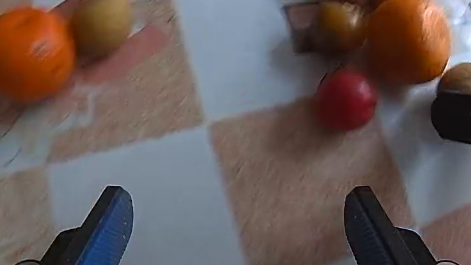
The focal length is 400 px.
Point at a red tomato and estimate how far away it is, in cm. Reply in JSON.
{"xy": [346, 98], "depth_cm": 13.5}
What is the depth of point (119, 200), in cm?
10.8
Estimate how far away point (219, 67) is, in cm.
15.8
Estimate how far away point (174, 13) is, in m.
0.168
